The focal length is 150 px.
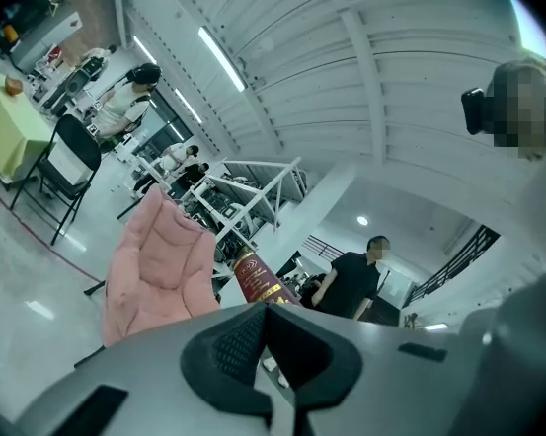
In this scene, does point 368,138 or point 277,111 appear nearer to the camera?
point 368,138

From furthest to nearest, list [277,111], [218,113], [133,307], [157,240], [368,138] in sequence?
1. [218,113]
2. [277,111]
3. [368,138]
4. [157,240]
5. [133,307]

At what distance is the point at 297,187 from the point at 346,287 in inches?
46.02

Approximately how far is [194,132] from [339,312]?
6427 millimetres

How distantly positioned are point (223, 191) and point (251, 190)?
133.5 cm

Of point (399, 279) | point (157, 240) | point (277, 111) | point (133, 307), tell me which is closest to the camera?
point (133, 307)

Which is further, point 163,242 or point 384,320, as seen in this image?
point 384,320

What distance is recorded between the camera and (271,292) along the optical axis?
0.168 meters

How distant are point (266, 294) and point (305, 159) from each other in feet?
8.893

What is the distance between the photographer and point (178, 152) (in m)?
2.757

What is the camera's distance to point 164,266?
783 millimetres

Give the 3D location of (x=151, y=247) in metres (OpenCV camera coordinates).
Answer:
(-0.718, 0.163, 0.717)

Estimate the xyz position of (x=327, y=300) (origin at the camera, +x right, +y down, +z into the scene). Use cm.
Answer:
(50.1, 73.9, 119.8)

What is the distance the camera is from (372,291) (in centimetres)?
112.3

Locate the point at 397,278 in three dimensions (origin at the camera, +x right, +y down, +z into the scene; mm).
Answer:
(4597, 2127, 4345)

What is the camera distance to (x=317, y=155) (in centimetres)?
236.9

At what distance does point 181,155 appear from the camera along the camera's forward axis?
2.820 metres

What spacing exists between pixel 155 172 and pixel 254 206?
81.90 inches

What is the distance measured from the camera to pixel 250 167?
219.4 centimetres

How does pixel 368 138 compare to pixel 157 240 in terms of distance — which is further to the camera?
pixel 368 138

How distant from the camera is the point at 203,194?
2467mm

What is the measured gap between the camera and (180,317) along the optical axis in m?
0.629

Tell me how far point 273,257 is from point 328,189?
40.29 inches
